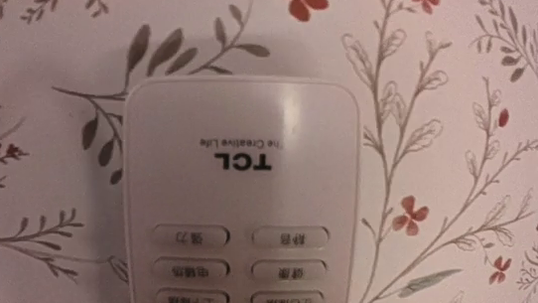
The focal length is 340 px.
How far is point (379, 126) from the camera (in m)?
0.098
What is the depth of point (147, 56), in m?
0.089
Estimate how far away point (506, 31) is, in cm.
9.8
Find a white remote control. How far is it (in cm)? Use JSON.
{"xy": [243, 164], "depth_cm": 7.0}
